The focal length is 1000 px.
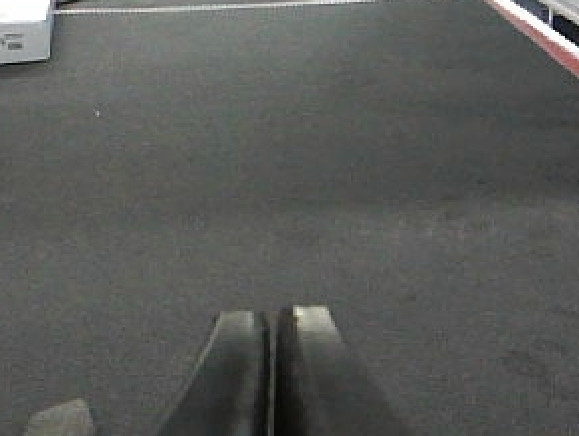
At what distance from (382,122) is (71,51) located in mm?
448

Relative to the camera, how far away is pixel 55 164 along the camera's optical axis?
78.2 cm

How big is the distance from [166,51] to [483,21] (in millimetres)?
375

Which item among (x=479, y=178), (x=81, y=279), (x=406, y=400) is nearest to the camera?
(x=406, y=400)

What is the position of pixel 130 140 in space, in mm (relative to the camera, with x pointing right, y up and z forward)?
(-133, 65, 828)

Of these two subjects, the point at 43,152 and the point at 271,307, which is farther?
the point at 43,152

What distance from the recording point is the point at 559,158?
0.745 meters

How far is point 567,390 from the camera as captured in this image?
1.540 ft

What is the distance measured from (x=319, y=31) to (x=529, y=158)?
486 mm

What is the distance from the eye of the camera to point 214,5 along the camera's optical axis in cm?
136.5

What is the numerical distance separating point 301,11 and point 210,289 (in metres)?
0.784

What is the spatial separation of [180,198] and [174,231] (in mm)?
59

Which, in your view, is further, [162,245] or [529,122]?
[529,122]

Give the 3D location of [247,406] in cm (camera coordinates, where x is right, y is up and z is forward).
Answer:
(-0.4, -1.8, 9.6)

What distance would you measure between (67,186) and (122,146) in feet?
0.307

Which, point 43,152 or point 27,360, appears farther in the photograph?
point 43,152

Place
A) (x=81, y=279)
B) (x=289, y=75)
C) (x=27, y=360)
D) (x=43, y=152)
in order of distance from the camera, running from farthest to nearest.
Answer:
1. (x=289, y=75)
2. (x=43, y=152)
3. (x=81, y=279)
4. (x=27, y=360)

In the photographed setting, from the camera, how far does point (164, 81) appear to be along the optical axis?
0.997m

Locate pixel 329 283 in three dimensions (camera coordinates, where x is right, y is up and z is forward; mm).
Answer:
(23, -37, 575)

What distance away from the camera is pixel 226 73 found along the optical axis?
40.18 inches

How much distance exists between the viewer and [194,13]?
1.309m

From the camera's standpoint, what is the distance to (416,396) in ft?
1.537

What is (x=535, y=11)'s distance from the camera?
3.934ft
